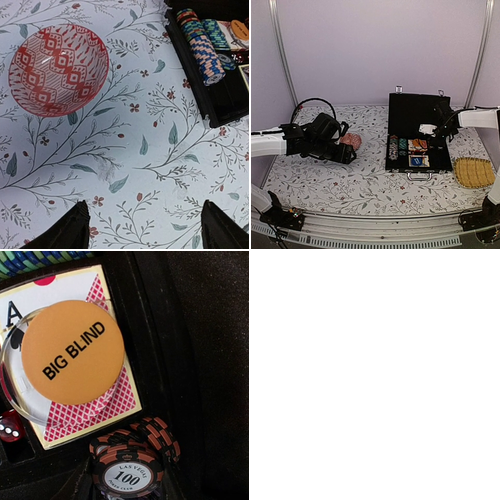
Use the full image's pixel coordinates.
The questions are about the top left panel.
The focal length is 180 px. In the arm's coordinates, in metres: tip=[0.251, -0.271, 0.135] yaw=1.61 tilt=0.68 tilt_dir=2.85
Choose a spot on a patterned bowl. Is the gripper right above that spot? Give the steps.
Patterned bowl: at (58, 69)
Spot straight below the gripper: (119, 181)
Error right in the image ≈ -0.089 m
Error up in the image ≈ 0.144 m
Image right, in the arm's axes = (cos(yaw), sin(yaw)) = (cos(1.61), sin(1.61)) = (-0.039, 0.999)
Image up, in the arm's axes = (-sin(yaw), cos(yaw)) = (-0.999, -0.039)
Move = error right * image right + error up * image up = -0.089 * (-0.039, 0.999) + 0.144 * (-0.999, -0.039) = (-0.140, -0.095) m
Goal = tip + move = (0.251, -0.271) + (-0.140, -0.095) = (0.111, -0.366) m
Length of the move = sqrt((-0.140)^2 + (-0.095)^2) = 0.169 m
Lined up (within 0.02 m)? 0.169 >= 0.02, so no
